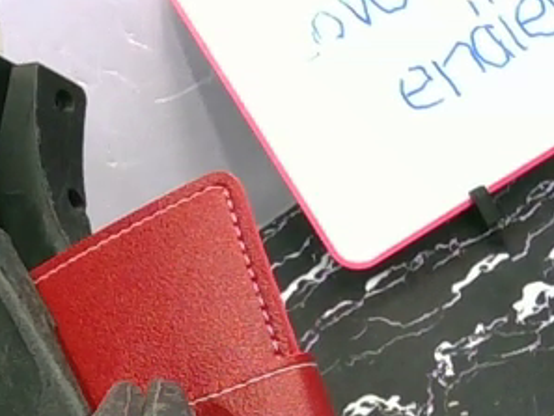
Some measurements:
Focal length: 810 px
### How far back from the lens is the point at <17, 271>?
0.174 metres

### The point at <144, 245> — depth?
0.163 metres

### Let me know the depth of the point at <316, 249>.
0.748 metres

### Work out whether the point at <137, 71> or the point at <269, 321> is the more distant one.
the point at <137, 71>

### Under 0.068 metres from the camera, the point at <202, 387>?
no

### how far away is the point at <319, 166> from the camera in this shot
0.680 metres

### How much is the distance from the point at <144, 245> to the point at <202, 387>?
0.031 metres

